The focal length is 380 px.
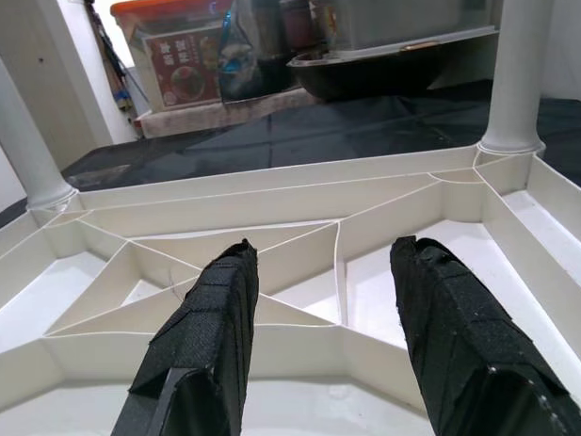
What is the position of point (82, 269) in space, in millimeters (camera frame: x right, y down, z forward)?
(-178, 44, 329)

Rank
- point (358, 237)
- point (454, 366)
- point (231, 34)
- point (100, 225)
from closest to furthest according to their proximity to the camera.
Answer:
point (454, 366) → point (358, 237) → point (100, 225) → point (231, 34)

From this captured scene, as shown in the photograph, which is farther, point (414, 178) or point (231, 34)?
point (231, 34)

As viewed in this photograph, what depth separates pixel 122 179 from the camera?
54.7 cm

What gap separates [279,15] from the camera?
987 millimetres

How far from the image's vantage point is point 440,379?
7.5cm

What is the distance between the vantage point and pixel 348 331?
0.562ft

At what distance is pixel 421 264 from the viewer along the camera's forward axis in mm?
85

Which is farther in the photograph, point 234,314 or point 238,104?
point 238,104

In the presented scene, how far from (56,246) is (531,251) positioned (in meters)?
0.377

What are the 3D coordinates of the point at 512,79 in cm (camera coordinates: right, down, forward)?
(17.9, -11.2, 30.7)

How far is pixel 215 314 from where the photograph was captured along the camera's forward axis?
0.231ft

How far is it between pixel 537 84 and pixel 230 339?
335 millimetres

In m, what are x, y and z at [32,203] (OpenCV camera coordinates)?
(-0.267, -0.015, 0.397)

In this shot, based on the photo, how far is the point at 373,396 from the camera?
17.1cm

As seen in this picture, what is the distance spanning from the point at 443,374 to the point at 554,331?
14.8 centimetres

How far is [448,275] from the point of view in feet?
0.255

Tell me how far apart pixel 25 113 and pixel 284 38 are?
776 mm

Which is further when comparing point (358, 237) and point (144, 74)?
point (144, 74)

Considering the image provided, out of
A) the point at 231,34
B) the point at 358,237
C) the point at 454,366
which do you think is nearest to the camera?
the point at 454,366

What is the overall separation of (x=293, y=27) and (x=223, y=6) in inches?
7.48

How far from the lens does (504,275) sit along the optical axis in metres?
0.227

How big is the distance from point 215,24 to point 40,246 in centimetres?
79.7
